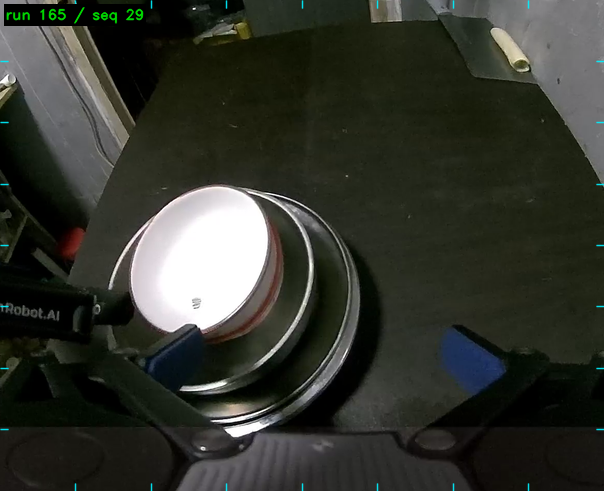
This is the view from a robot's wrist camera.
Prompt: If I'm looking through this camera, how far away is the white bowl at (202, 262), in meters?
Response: 0.185 m

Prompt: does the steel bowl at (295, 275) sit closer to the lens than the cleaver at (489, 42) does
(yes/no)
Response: yes

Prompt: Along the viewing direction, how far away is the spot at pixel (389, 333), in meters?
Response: 0.232 m

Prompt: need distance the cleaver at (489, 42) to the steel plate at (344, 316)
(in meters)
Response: 0.421 m

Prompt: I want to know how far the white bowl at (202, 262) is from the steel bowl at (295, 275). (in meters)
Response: 0.048 m

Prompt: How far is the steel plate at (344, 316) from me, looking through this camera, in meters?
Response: 0.207 m

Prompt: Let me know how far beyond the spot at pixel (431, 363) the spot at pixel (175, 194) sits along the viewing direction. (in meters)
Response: 0.126 m

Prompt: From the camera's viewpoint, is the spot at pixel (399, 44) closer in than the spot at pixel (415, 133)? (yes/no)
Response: no

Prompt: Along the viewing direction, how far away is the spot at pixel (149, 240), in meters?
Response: 0.186 m

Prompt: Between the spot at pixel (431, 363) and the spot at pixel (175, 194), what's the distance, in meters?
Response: 0.263 m

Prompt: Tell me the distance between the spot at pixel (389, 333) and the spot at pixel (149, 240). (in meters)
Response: 0.152 m

